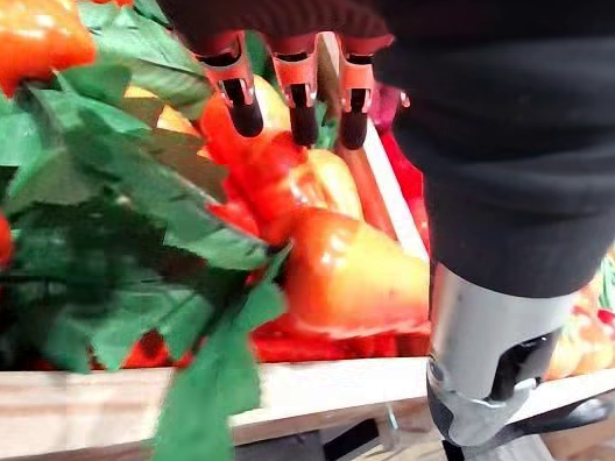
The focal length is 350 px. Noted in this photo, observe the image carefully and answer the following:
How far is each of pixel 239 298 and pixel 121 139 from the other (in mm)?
57

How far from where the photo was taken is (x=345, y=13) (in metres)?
0.075

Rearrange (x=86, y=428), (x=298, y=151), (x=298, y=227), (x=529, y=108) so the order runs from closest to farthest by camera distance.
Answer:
(x=529, y=108) → (x=86, y=428) → (x=298, y=227) → (x=298, y=151)

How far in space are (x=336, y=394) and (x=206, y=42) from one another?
12.4cm

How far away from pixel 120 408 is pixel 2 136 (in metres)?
0.082

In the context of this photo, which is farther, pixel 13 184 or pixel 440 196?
pixel 13 184

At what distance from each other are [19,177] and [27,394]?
51 mm

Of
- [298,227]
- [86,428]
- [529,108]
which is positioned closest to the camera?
[529,108]

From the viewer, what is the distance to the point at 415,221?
0.780 ft

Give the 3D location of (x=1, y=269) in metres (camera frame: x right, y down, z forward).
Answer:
(-0.077, 0.010, 0.097)

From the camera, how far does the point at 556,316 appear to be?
7.1cm

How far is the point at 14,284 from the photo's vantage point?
9.7 centimetres

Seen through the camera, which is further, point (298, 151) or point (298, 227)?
point (298, 151)

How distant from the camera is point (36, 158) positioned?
3.94 inches

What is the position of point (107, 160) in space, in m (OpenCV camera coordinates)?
(-0.052, -0.019, 0.098)

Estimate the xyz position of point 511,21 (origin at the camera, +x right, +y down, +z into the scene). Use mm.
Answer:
(25, -26, 41)

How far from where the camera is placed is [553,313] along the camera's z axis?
0.230 feet

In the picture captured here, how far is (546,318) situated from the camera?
7.1 centimetres

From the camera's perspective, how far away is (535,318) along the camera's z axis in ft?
0.231

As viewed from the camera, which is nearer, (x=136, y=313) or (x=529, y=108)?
(x=529, y=108)

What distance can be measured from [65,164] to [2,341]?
47 mm

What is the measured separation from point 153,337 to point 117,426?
0.072ft

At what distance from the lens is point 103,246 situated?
0.106m
